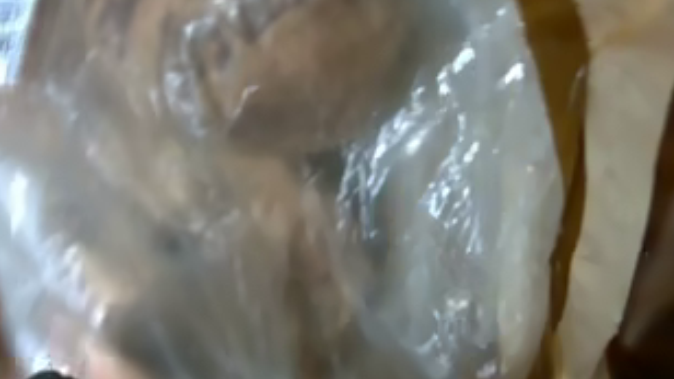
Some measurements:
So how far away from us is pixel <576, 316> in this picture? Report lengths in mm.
91mm
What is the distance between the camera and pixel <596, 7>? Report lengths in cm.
8.3cm
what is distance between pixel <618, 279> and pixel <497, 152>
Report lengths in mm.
23mm
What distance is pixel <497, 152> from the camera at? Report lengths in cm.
8.7cm
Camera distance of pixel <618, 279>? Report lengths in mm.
91mm
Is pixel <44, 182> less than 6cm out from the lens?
No
